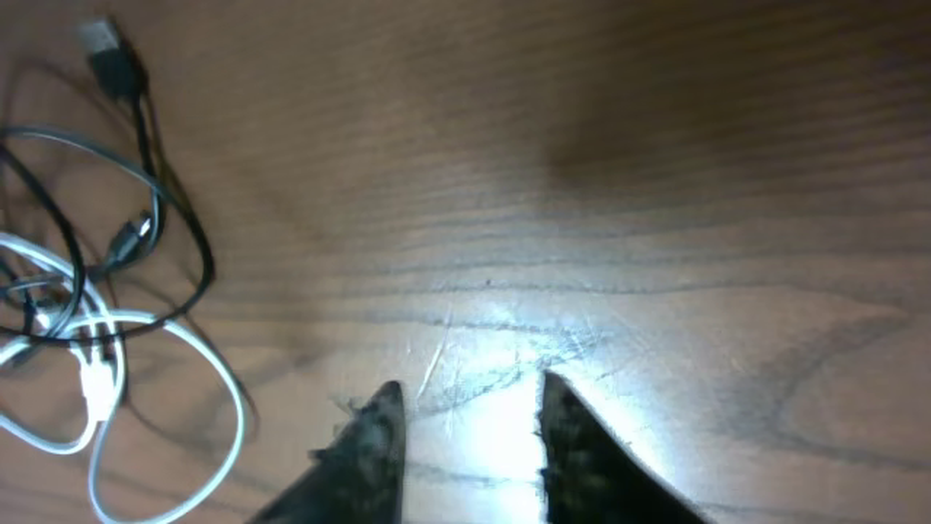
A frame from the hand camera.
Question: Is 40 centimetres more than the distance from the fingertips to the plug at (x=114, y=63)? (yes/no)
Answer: Yes

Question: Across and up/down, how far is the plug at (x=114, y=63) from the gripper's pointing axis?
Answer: Left 13.8 centimetres, up 6.5 centimetres

